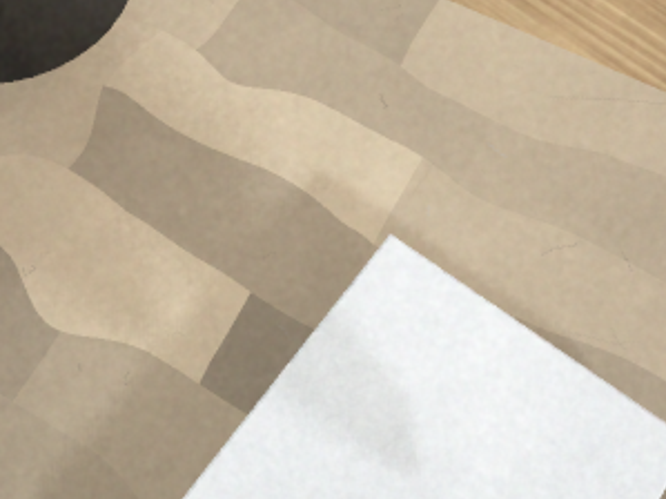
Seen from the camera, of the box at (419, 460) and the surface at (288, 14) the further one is the surface at (288, 14).
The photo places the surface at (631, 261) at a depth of 0.196 m.
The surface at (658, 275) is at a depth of 0.194 m.
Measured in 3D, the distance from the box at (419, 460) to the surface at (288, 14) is 0.138 m.
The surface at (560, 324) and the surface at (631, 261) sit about 0.026 m from each other.
